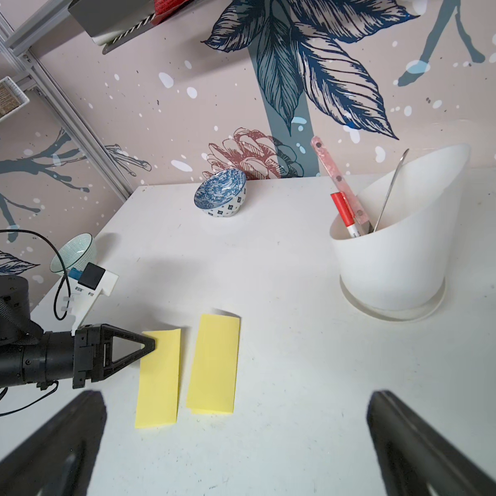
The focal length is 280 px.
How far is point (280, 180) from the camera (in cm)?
60.9
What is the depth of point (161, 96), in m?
0.627
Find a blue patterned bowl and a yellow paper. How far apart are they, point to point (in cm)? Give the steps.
Blue patterned bowl: pixel (217, 188), depth ~ 62.9 cm
Yellow paper: pixel (159, 364), depth ~ 40.7 cm
Offset in the image plane ~ 29.1 cm
Depth offset = 62.9 - 40.7 = 22.2 cm
Distance = sqrt(offset in the image plane**2 + depth offset**2) = sqrt(29.1**2 + 22.2**2) = 36.6 cm
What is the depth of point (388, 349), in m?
0.318
